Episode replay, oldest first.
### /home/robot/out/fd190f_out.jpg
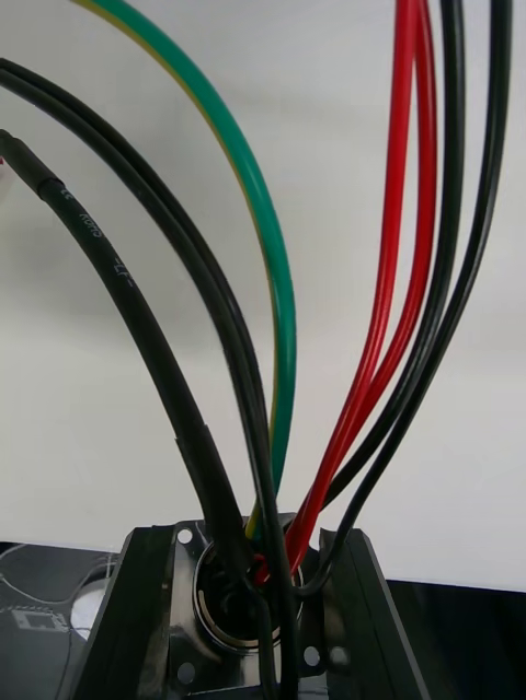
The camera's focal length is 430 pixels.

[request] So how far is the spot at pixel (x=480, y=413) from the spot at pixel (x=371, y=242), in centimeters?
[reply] 8.6 cm
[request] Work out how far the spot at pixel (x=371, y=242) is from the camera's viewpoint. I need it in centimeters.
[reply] 14.0 cm
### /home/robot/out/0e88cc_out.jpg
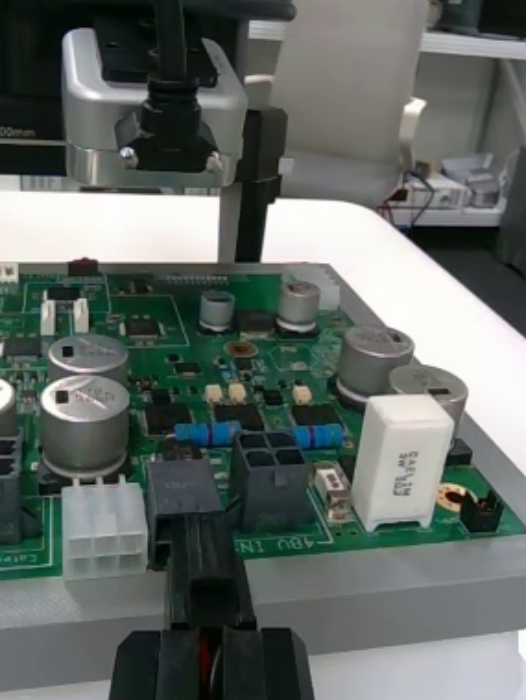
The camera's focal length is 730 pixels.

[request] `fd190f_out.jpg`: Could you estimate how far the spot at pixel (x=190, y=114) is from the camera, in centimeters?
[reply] 12.5 cm
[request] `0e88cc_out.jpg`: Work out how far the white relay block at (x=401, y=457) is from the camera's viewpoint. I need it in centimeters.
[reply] 13.6 cm
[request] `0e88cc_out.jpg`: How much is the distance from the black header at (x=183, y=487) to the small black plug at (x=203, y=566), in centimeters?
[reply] 2.2 cm
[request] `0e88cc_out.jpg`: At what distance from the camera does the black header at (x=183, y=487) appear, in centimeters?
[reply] 13.3 cm
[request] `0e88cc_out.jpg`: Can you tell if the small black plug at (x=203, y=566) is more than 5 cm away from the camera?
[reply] yes
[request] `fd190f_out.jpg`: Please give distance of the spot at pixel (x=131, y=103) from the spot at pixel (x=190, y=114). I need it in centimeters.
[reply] 1.7 cm
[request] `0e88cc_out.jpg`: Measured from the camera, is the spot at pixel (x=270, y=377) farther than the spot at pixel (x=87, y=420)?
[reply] yes
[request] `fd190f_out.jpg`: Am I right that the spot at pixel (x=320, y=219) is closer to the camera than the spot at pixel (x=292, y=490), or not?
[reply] yes
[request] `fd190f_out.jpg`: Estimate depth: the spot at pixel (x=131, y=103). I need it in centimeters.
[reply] 12.3 cm
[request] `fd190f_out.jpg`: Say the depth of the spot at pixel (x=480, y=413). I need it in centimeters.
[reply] 17.1 cm
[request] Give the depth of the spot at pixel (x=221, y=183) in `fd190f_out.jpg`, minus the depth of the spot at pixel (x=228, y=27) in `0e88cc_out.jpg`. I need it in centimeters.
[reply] -7.9 cm
